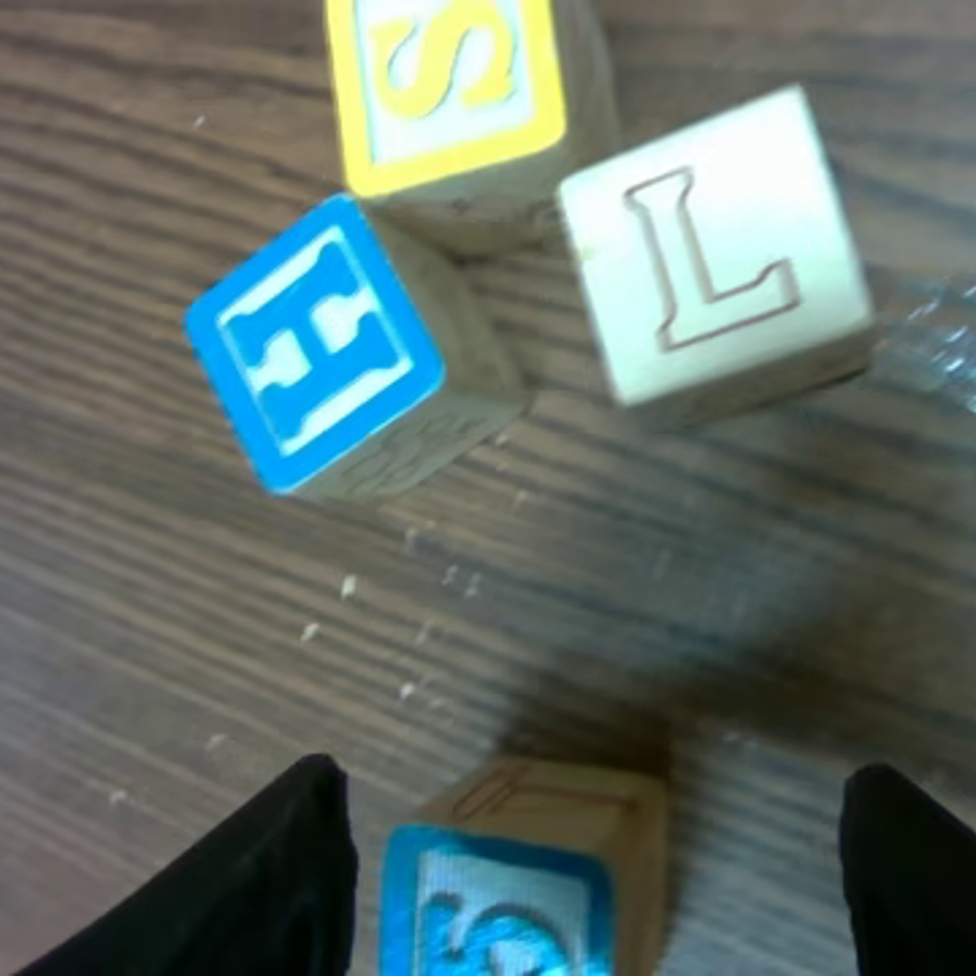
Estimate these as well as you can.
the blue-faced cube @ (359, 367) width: 0.04m
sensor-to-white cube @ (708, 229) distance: 0.10m
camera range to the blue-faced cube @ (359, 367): 0.11m
